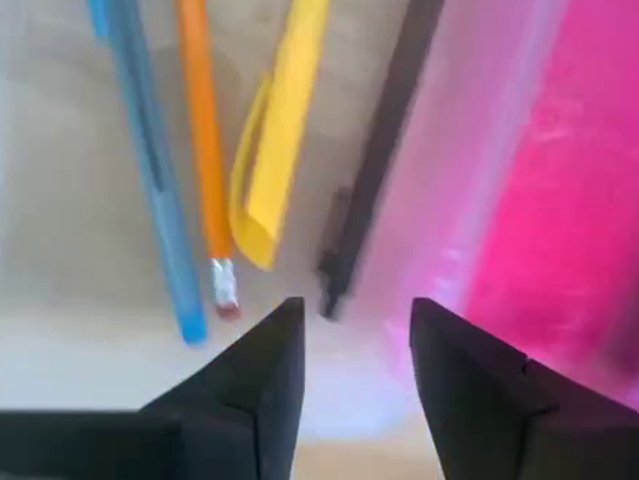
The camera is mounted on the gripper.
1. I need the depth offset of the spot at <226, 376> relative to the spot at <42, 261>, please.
-6.3 centimetres.
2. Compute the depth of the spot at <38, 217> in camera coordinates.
12.3 centimetres.
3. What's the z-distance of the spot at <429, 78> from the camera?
14.8 centimetres.
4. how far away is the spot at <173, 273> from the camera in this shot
13.5 centimetres.
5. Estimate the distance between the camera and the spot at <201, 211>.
13.4 centimetres.
